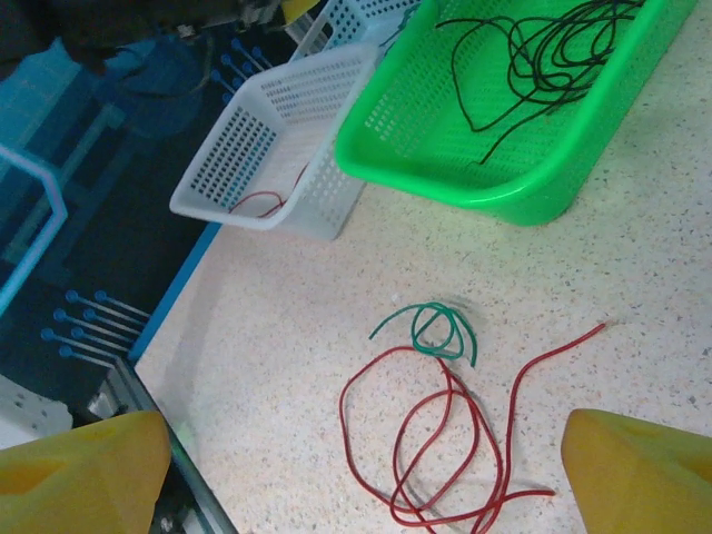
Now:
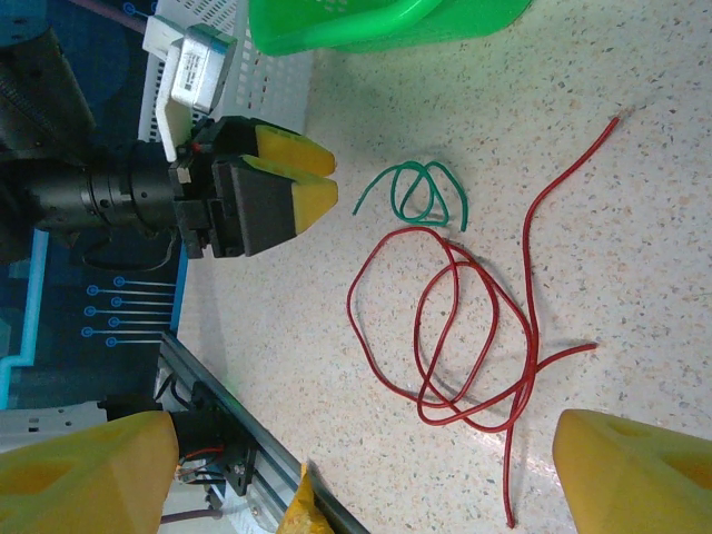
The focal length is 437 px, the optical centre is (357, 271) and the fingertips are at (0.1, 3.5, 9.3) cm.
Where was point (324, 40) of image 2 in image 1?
[396, 185]
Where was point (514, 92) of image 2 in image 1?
[530, 274]
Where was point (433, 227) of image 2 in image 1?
[441, 358]
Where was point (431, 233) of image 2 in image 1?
[436, 359]
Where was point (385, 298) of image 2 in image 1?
[376, 400]
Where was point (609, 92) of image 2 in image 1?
[601, 303]
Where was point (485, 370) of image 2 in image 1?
[454, 490]
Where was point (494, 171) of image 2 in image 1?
[500, 328]
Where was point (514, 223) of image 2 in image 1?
[508, 374]
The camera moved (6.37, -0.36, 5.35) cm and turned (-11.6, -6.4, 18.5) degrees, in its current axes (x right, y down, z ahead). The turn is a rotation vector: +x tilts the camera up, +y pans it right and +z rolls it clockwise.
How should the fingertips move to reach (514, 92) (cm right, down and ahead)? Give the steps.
Match in image 1: (530, 274)
Lens distortion: small
Corrected for the turn = (530, 274) rotated by (11.6, 6.4, -18.5) degrees = (572, 115)
Parallax in x = 572 - 514 = 58 px
Pixels from centre = 572 - 357 = 215 px
Depth = (focal length · move right - pixels from centre · move ahead) / parallax = (437 · 6.37 - 215 · 5.35) / 58 = (2783.69 - 1150.25) / 58 = 1633.44 / 58 = 28.2 cm
Right of the camera = (x - centre x) · depth / focal length = (514 - 357) · 28.2 / 437 = 10.1 cm
Down from the camera = (y - centre y) · depth / focal length = (92 - 271) · 28.2 / 437 = -11.6 cm
Offset = (right, down, depth) - fingertips = (10.1, -11.6, 28.2) - (0.1, 3.5, 9.3) = (10.0, -15.1, 18.9) cm
If I closed now, would that point be between the fingertips? no
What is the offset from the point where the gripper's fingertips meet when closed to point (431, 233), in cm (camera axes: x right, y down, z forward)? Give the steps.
Match in image 1: (436, 359)
Lens distortion: small
Corrected for the turn = (436, 359) rotated by (11.6, 6.4, -18.5) degrees = (496, 234)
Parallax in x = 496 - 431 = 65 px
Pixels from centre = 496 - 357 = 139 px
Depth = (focal length · move right - pixels from centre · move ahead) / parallax = (437 · 6.37 - 139 · 5.35) / 65 = (2783.69 - 743.65) / 65 = 2040.04 / 65 = 31.4 cm
Right of the camera = (x - centre x) · depth / focal length = (431 - 357) · 31.4 / 437 = 5.3 cm
Down from the camera = (y - centre y) · depth / focal length = (233 - 271) · 31.4 / 437 = -2.7 cm
Offset = (right, down, depth) - fingertips = (5.3, -2.7, 31.4) - (0.1, 3.5, 9.3) = (5.2, -6.2, 22.1) cm
If I closed now, would that point be between the fingertips? no
